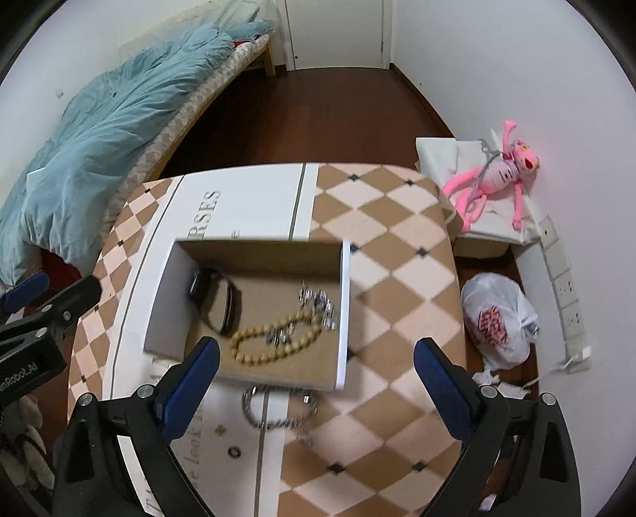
[request] Depth to the point at (x=385, y=328), please.
[reply] About 23.9 centimetres from the camera.
[request] Depth to the point at (x=388, y=333), please.
[reply] About 23.6 centimetres from the camera.
[request] Depth to the point at (x=472, y=373), please.
[reply] About 57.0 centimetres from the camera.
[request] Depth to the point at (x=193, y=168), please.
[reply] About 107.6 centimetres from the camera.
